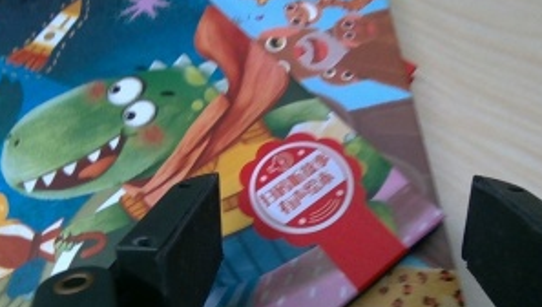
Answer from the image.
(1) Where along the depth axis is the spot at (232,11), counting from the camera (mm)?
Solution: 178 mm
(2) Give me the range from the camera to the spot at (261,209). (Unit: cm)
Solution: 11.9 cm
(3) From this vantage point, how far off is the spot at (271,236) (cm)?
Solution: 11.5 cm
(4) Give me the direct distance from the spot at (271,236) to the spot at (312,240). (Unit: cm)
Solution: 1.2 cm
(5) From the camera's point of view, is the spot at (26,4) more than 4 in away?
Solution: yes
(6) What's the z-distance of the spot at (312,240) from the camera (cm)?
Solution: 11.2 cm
